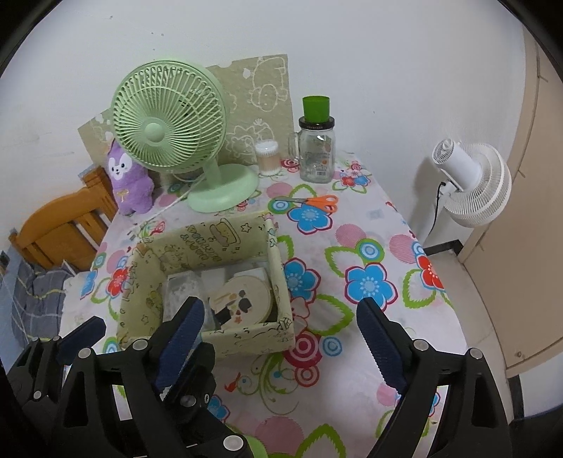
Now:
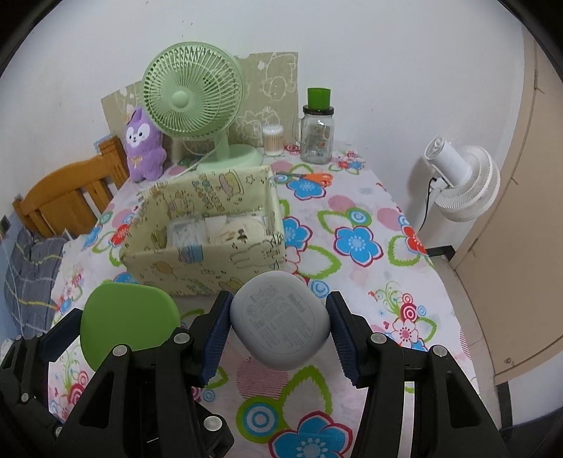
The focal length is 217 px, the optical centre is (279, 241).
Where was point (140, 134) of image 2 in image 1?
[122, 165]
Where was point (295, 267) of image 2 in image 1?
[304, 323]
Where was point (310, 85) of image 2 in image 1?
[305, 94]
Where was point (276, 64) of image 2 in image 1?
[263, 70]
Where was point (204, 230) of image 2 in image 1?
[202, 290]
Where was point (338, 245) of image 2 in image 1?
[350, 290]
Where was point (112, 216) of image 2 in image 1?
[105, 258]
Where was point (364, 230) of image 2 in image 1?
[376, 267]
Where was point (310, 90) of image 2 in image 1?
[305, 100]
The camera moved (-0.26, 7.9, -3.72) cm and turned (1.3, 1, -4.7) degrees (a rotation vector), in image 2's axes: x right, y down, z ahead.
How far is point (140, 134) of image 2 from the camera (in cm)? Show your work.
Match in image 1: (122, 165)
Lens distortion: too large to triangulate
Depth ≈ 43.8 cm
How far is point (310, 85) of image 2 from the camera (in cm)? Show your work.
Match in image 1: (305, 94)
Lens distortion: too large to triangulate
Depth ≈ 47.5 cm
